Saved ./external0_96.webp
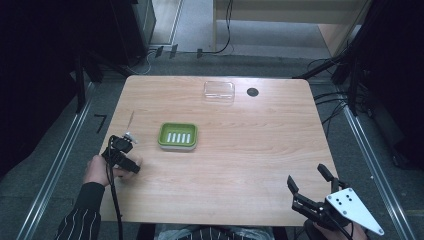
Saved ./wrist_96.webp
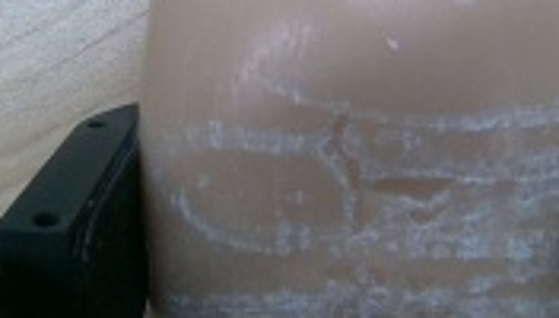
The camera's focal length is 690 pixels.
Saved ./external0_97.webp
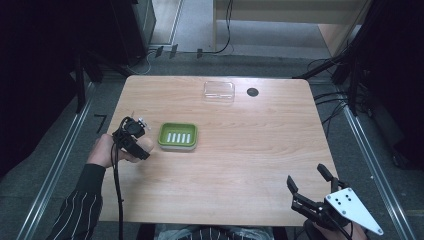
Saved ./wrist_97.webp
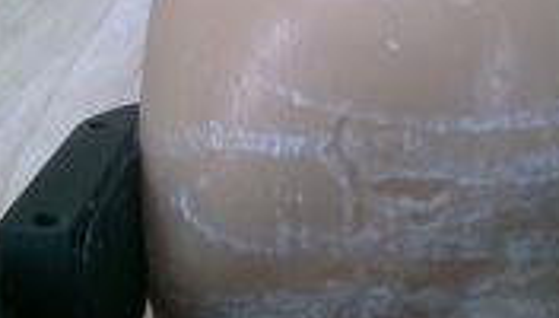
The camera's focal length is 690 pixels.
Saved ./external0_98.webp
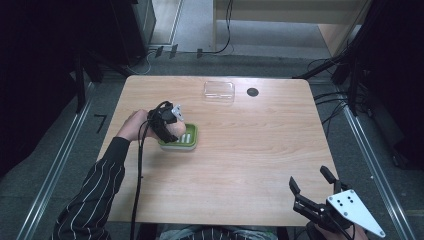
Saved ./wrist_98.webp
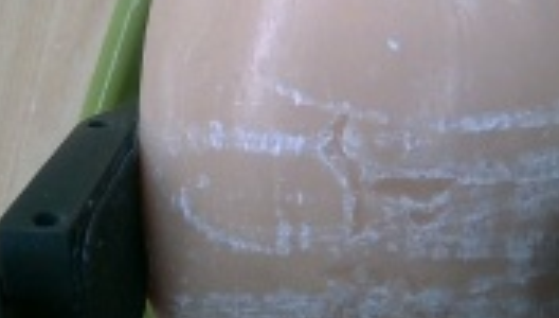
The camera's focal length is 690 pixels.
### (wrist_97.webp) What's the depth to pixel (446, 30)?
6.6 centimeters

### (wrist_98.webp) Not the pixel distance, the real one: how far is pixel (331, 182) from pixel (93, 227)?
2.3 centimeters

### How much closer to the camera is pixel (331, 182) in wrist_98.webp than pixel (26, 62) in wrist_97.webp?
8.9 centimeters

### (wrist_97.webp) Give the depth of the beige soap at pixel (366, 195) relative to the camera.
6.7 centimeters

